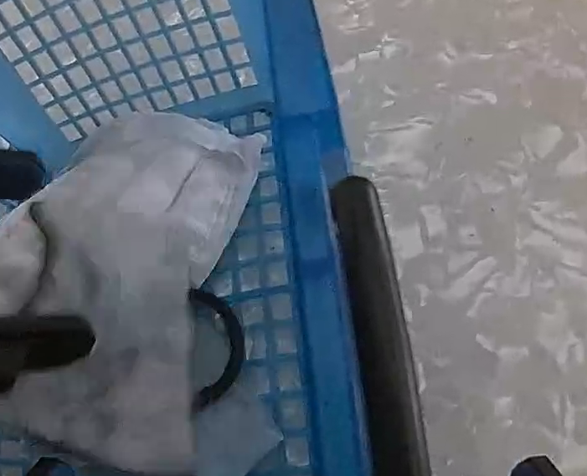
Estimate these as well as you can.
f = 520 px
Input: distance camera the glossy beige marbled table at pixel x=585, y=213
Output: approximately 20.2 cm
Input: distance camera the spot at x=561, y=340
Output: approximately 17.8 cm
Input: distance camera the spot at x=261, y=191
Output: approximately 23.3 cm
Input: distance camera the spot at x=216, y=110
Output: approximately 25.7 cm
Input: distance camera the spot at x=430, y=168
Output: approximately 22.3 cm
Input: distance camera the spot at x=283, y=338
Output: approximately 20.0 cm
